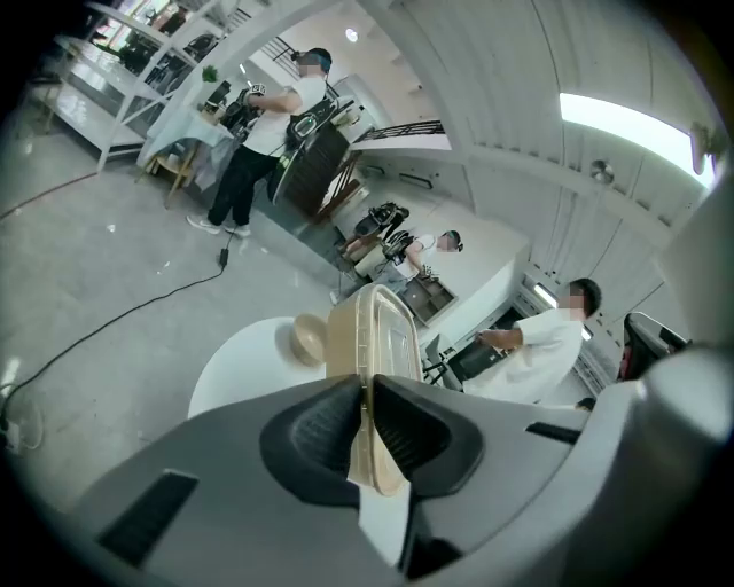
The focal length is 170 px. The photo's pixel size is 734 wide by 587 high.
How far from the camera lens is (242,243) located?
1510mm

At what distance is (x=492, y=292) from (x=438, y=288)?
1084 mm

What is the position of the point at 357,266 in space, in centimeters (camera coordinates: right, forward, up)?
(-21.3, 370.1, 55.9)

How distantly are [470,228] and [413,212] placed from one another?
5.248 ft

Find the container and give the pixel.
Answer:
(379,343)

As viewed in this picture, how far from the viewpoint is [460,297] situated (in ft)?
8.328

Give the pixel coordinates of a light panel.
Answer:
(625, 120)

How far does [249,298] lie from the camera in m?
1.204

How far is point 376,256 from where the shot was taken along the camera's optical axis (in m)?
3.501

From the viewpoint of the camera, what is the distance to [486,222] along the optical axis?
2.799 metres

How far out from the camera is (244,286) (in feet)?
4.043

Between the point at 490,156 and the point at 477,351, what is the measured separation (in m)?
4.810

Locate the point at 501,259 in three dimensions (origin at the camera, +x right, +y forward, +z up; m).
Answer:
(2.187, 2.380, 0.533)

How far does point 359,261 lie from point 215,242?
9.277ft

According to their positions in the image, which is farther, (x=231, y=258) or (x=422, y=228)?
(x=422, y=228)

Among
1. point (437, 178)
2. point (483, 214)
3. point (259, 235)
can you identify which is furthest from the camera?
point (437, 178)

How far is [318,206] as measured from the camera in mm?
4420

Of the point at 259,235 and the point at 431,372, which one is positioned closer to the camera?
the point at 259,235

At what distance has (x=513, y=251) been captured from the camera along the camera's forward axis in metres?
2.308
